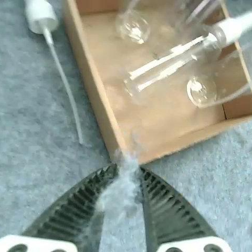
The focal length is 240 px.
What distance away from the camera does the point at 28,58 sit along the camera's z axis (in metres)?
0.209

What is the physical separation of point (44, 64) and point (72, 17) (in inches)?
1.93

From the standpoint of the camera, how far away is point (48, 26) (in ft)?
0.673

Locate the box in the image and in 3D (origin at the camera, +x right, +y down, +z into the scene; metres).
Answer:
[96,89], at (-0.023, -0.029, 0.186)

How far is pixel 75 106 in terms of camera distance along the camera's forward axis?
8.46 inches

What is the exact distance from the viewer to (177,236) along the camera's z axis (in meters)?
0.082

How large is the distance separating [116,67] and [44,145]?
3.86 inches

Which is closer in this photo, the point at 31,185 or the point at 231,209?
the point at 31,185

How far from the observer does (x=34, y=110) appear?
203 mm

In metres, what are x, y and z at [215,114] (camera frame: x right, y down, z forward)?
(0.101, -0.013, 0.262)

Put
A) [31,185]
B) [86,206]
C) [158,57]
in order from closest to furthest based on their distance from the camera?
[86,206] → [31,185] → [158,57]

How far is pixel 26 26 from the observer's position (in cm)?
21.3

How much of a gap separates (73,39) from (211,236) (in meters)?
0.188

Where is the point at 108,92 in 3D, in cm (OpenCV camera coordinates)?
(-1.6, -3.2, 22.5)

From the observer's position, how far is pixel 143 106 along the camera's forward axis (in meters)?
0.234

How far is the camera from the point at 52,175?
7.93 inches

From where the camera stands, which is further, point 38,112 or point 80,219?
point 38,112

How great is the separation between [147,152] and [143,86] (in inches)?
2.62
